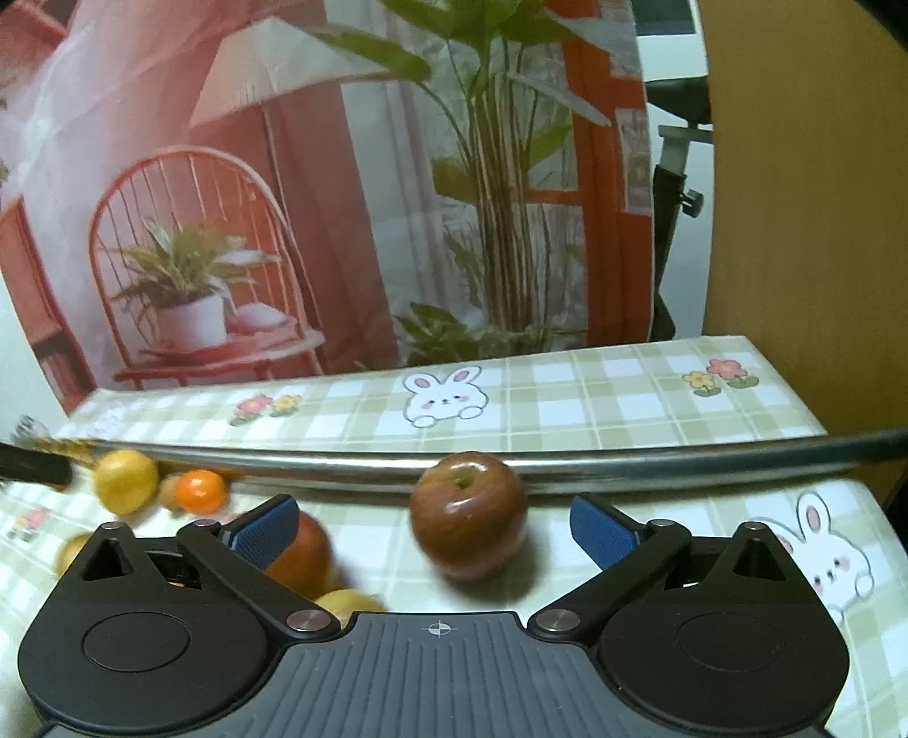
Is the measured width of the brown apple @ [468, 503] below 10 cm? Yes
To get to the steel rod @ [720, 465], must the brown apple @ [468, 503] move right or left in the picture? right
